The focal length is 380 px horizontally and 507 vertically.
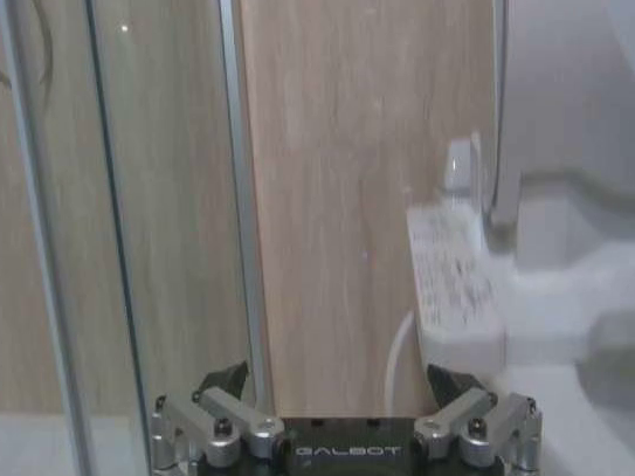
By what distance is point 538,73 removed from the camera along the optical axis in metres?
0.338

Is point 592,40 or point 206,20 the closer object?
point 592,40

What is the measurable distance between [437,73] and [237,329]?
0.559 metres

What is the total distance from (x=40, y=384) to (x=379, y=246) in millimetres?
867

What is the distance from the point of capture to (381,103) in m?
0.730

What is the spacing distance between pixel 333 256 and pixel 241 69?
1.119ft

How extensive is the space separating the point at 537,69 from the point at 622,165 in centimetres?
10.5

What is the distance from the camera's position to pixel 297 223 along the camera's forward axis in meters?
0.772

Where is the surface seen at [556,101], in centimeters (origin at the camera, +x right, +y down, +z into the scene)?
(21.6, -9.3, 34.0)

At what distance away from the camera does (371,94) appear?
2.404 feet

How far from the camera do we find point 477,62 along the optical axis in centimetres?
69.3

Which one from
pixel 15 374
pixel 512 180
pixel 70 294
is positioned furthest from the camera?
pixel 15 374

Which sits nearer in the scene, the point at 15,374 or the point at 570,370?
the point at 570,370

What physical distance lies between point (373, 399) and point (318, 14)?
1.918ft

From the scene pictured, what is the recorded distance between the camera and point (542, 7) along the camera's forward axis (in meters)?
0.332

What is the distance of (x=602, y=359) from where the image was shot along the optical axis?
32.4cm

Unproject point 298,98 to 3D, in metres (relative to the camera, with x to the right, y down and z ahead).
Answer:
(-0.038, -0.207, 0.760)

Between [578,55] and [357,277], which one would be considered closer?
[578,55]

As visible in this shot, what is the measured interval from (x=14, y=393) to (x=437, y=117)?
3.659 feet

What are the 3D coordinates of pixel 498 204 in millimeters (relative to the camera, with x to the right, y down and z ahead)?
(179, -25, 371)

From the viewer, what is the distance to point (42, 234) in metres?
0.390

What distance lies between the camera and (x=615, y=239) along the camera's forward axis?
34.4 centimetres

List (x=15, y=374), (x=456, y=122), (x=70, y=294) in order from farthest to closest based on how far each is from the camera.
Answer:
(x=15, y=374), (x=456, y=122), (x=70, y=294)
